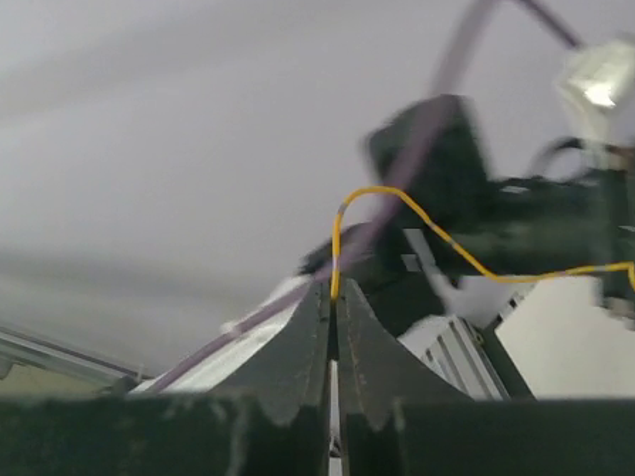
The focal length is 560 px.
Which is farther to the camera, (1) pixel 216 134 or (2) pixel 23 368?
(2) pixel 23 368

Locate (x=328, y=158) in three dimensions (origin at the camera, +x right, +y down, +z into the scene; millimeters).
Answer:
(14, -97, 675)

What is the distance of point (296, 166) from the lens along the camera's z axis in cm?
67.5

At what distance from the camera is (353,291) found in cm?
13.1

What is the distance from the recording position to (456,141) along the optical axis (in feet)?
1.021

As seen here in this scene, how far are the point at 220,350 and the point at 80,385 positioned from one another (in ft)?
1.538

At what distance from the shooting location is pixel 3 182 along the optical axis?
0.641 m

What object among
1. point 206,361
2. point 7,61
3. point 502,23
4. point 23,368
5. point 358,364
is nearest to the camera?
point 358,364

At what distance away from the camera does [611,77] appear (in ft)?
0.975

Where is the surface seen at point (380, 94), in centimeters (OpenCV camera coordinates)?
(7.4, -16.8, 64.2)

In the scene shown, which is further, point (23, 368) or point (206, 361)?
point (23, 368)

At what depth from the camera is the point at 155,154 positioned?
645 millimetres

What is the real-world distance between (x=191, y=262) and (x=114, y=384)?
207 millimetres

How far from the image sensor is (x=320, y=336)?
0.331 ft

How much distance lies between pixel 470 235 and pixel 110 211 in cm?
48.0

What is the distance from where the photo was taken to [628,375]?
54.4 cm

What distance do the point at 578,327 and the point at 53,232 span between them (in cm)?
63.0

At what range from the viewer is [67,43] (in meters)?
0.575

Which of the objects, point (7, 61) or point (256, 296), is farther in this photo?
point (256, 296)

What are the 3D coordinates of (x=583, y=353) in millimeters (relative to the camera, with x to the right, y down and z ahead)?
(295, 128, 604)

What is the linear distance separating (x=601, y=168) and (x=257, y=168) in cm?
44.1

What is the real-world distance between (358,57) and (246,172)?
0.189 meters

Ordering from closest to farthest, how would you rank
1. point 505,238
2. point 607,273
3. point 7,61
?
point 607,273, point 505,238, point 7,61
